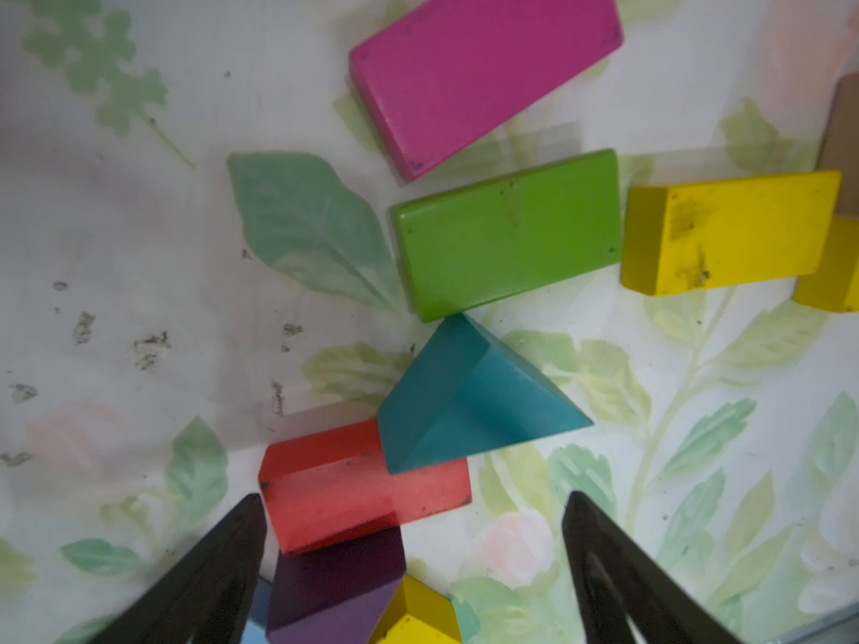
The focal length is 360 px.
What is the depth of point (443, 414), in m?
0.088
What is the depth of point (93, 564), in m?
0.114
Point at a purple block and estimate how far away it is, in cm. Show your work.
Location: (333, 585)
Opposite edges: (271, 585), (400, 585)
Size in the image = 400 − 271 = 129 px
Physical size ≈ 3.7 cm
Depth = focal length × physical size / size in the image = 360 × 3.7 / 129 = 10.3 cm
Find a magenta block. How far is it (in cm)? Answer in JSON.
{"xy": [483, 78], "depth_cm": 8.6}
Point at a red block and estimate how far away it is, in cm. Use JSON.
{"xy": [327, 496], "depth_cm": 10.3}
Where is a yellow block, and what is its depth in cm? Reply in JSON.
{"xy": [729, 234], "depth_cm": 10.6}
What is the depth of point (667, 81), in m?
0.106
